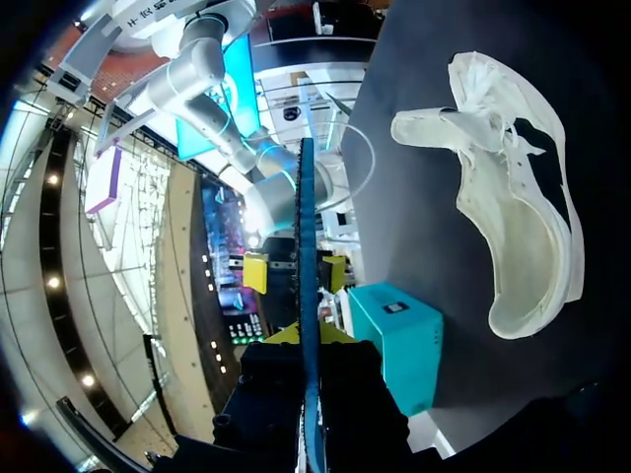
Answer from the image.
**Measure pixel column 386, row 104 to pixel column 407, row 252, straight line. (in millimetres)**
378mm

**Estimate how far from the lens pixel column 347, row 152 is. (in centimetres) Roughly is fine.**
Looks like 87cm.

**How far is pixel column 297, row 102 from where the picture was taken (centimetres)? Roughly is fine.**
313cm from the camera.

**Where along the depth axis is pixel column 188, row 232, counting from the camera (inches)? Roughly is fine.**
About 204in from the camera.

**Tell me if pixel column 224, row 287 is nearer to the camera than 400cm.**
no

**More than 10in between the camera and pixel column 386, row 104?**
yes

